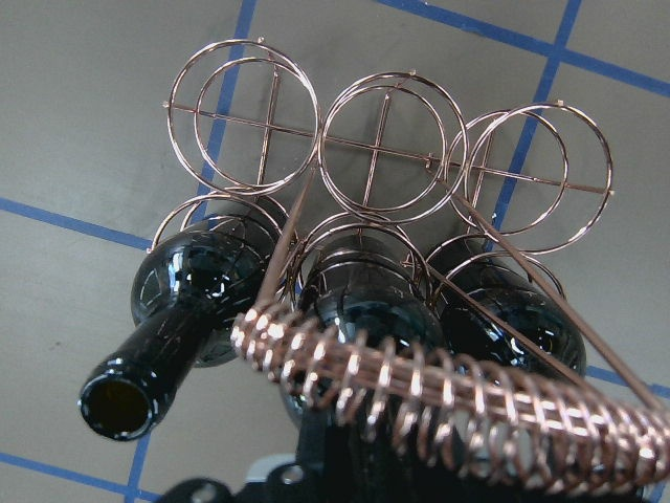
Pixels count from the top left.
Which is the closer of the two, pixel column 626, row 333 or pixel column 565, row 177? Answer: pixel column 565, row 177
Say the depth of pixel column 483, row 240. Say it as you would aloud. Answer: thirty-nine centimetres
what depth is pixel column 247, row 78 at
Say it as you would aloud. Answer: thirty-eight centimetres
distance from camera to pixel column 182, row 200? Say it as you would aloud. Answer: forty centimetres
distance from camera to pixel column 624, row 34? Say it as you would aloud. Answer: thirty-seven centimetres
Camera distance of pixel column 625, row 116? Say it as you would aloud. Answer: thirty-eight centimetres
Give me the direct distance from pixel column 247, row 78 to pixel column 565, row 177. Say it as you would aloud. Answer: twenty-five centimetres
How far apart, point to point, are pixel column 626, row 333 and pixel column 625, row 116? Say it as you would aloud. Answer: eighteen centimetres
